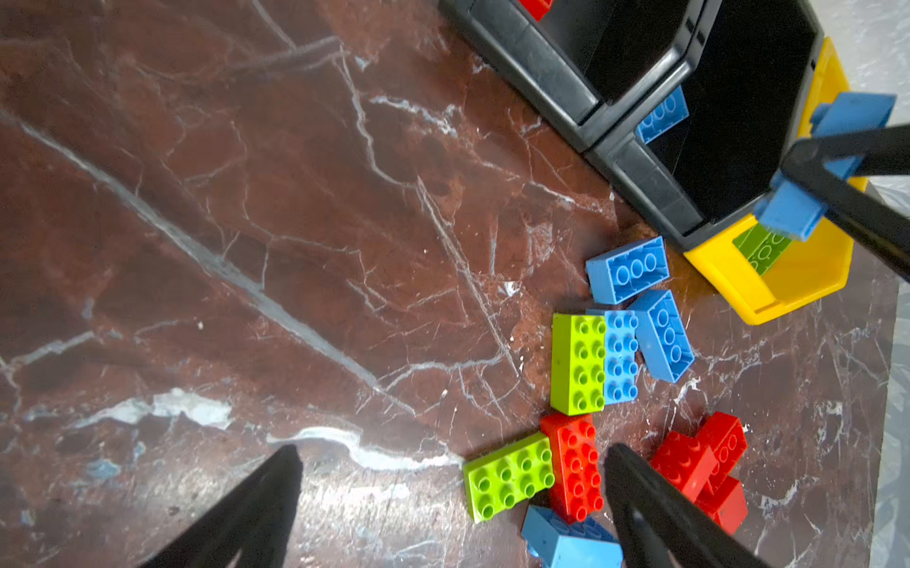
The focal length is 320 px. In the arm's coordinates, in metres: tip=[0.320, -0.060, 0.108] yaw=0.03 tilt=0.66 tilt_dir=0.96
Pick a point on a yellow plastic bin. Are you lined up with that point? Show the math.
Yellow plastic bin: at (810, 270)
Spot straight below the gripper: (381, 384)
Gap right in the image ~ 0.355 m
Gap up in the image ~ 0.068 m
Image right, in the arm's axes = (cos(yaw), sin(yaw)) = (cos(0.03), sin(0.03)) = (1.000, 0.030)
Image up, in the arm's axes = (-sin(yaw), cos(yaw)) = (-0.030, 1.000)
Move = gap right * image right + gap up * image up = 0.355 * (1.000, 0.030) + 0.068 * (-0.030, 1.000) = (0.353, 0.079) m
Target = tip + move = (0.320, -0.060) + (0.353, 0.079) = (0.673, 0.019) m
Length of the move = sqrt(0.353**2 + 0.079**2) = 0.362 m
Lined up (within 0.02 m)? 0.362 >= 0.02, so no
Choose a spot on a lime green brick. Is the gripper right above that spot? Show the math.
Lime green brick: at (504, 478)
Spot straight below the gripper: (381, 384)
Gap right in the image ~ 0.076 m
Gap up in the image ~ -0.061 m
Image right, in the arm's axes = (cos(yaw), sin(yaw)) = (cos(0.03), sin(0.03)) = (1.000, 0.030)
Image up, in the arm's axes = (-sin(yaw), cos(yaw)) = (-0.030, 1.000)
Move = gap right * image right + gap up * image up = 0.076 * (1.000, 0.030) + (-0.061) * (-0.030, 1.000) = (0.078, -0.059) m
Target = tip + move = (0.320, -0.060) + (0.078, -0.059) = (0.398, -0.119) m
Length of the move = sqrt(0.078**2 + (-0.059)**2) = 0.098 m
Lined up (within 0.02 m)? 0.098 >= 0.02, so no
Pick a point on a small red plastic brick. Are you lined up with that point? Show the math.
Small red plastic brick: at (576, 498)
Spot straight below the gripper: (381, 384)
Gap right in the image ~ 0.132 m
Gap up in the image ~ -0.083 m
Image right, in the arm's axes = (cos(yaw), sin(yaw)) = (cos(0.03), sin(0.03)) = (1.000, 0.030)
Image up, in the arm's axes = (-sin(yaw), cos(yaw)) = (-0.030, 1.000)
Move = gap right * image right + gap up * image up = 0.132 * (1.000, 0.030) + (-0.083) * (-0.030, 1.000) = (0.134, -0.079) m
Target = tip + move = (0.320, -0.060) + (0.134, -0.079) = (0.454, -0.139) m
Length of the move = sqrt(0.134**2 + (-0.079)**2) = 0.156 m
Lined up (within 0.02 m)? 0.156 >= 0.02, so no
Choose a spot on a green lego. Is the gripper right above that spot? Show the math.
Green lego: at (759, 245)
Spot straight below the gripper: (381, 384)
Gap right in the image ~ 0.329 m
Gap up in the image ~ 0.090 m
Image right, in the arm's axes = (cos(yaw), sin(yaw)) = (cos(0.03), sin(0.03)) = (1.000, 0.030)
Image up, in the arm's axes = (-sin(yaw), cos(yaw)) = (-0.030, 1.000)
Move = gap right * image right + gap up * image up = 0.329 * (1.000, 0.030) + 0.090 * (-0.030, 1.000) = (0.326, 0.100) m
Target = tip + move = (0.320, -0.060) + (0.326, 0.100) = (0.646, 0.040) m
Length of the move = sqrt(0.326**2 + 0.100**2) = 0.341 m
Lined up (within 0.02 m)? 0.341 >= 0.02, so no
